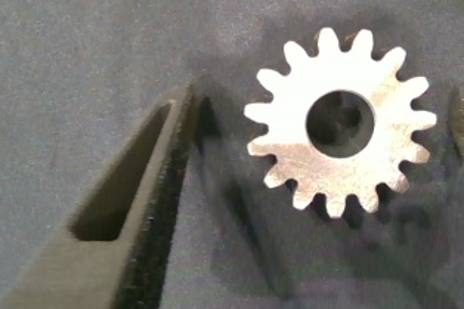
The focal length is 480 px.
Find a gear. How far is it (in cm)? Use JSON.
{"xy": [340, 120], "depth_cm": 12.5}
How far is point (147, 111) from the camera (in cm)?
12.6
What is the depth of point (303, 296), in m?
0.131
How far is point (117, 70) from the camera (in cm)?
12.5
